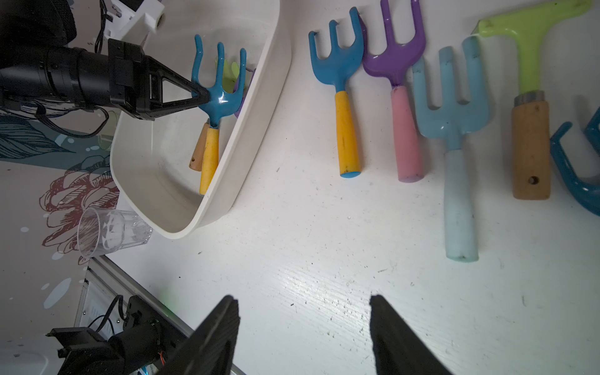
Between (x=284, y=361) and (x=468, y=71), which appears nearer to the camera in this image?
(x=468, y=71)

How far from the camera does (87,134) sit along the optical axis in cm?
47.8

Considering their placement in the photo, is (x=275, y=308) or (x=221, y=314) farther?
(x=275, y=308)

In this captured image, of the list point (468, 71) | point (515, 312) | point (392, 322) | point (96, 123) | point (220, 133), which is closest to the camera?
point (392, 322)

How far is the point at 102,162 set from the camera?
0.51 m

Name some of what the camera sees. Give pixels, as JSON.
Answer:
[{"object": "clear cup", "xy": [110, 230]}]

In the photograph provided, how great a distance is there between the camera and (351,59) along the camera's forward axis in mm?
272

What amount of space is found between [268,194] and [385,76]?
0.696ft

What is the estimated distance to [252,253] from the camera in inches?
12.62

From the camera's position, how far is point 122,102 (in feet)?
0.78

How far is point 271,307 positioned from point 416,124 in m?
0.29

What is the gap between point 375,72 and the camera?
26.4 centimetres

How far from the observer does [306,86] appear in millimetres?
307

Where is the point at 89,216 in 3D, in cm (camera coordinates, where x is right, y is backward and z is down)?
(-38.2, -38.2, 5.1)

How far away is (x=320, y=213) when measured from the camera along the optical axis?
11.08 inches

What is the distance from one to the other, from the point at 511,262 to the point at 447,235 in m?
0.06

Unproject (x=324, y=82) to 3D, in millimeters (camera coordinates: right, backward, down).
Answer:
(35, -294, -135)

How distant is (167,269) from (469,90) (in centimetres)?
52.3
